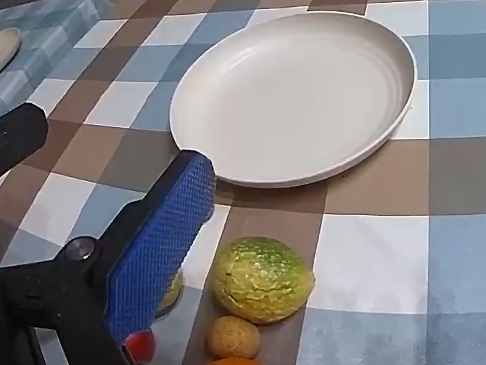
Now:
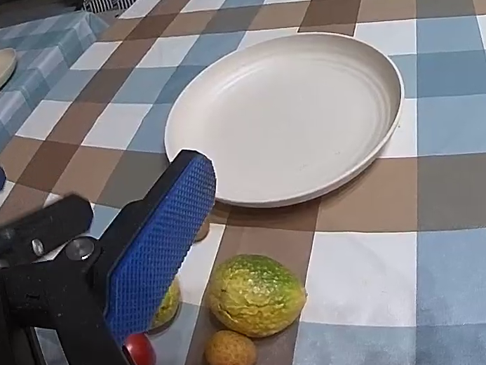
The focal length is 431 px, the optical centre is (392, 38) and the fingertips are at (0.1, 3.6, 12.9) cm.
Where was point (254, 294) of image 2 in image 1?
[261, 278]
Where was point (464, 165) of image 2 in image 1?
[477, 148]
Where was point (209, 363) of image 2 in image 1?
[211, 349]
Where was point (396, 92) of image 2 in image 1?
[409, 73]
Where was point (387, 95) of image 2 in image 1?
[399, 76]
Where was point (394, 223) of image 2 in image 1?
[404, 207]
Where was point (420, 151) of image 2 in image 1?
[432, 133]
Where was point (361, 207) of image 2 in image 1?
[371, 189]
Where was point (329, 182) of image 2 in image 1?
[339, 164]
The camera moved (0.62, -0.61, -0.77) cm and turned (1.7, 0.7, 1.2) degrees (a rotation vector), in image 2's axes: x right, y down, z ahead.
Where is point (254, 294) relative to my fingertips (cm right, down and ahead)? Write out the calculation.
In image 1: (261, 278)
Lens distortion: too large to triangulate
Estimated depth ≈ 19.7 cm
Right of the camera ≈ -7.6 cm
Down from the camera ≈ 14.0 cm
From the fingertips = (right, down, depth) - fingertips = (-7.6, 14.0, 19.7) - (0.1, 3.6, 12.9) = (-7.7, 10.4, 6.8) cm
Between the fingers? no
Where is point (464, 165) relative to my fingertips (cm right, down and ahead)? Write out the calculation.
In image 1: (477, 148)
Lens distortion: small
Without the rotation = (477, 148) rotated by (-1.7, -0.7, -1.2) degrees = (475, 160)
Parallax in x = 475 - 464 = 11 px
Pixels from centre = 475 - 392 = 83 px
Depth = (focal length · move right - pixels from centre · move ahead) / parallax = (431 · 0.62 - 83 · (-0.77)) / 11 = (267.22 - (-63.91)) / 11 = 331.13 / 11 = 30.1 cm
Right of the camera ≈ 5.2 cm
Down from the camera ≈ 9.2 cm
From the fingertips = (right, down, depth) - fingertips = (5.2, 9.2, 30.1) - (0.1, 3.6, 12.9) = (5.1, 5.6, 17.2) cm
Between the fingers? no
